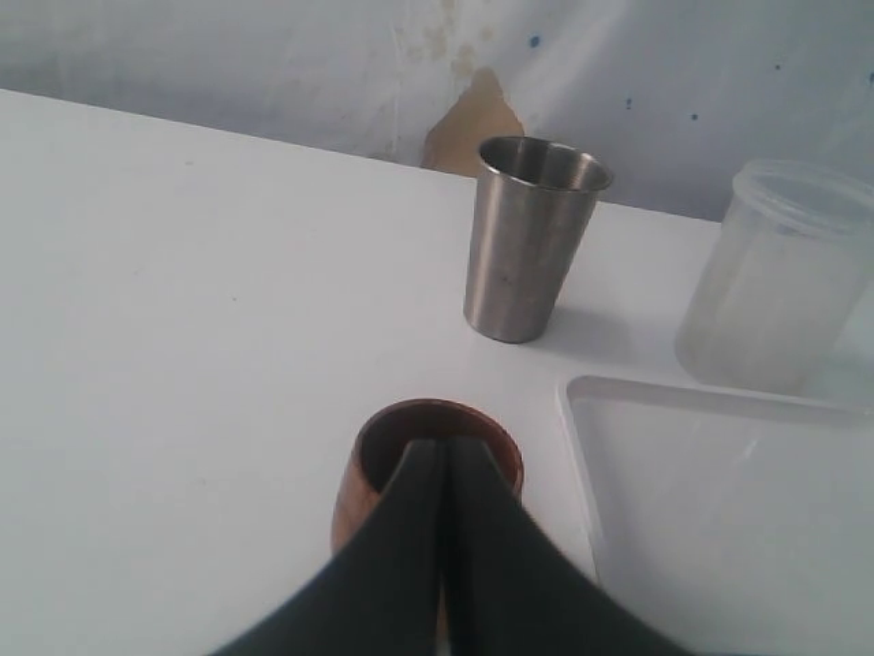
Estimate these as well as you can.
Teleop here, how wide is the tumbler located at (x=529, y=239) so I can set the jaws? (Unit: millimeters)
Approximately 70 mm

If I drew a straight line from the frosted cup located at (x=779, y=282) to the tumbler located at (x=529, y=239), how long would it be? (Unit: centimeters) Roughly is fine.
Approximately 16 cm

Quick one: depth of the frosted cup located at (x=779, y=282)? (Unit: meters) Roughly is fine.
Approximately 0.42 m

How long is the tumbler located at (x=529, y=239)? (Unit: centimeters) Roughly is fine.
Approximately 14 cm

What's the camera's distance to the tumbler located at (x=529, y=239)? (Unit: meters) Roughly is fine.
Approximately 0.42 m

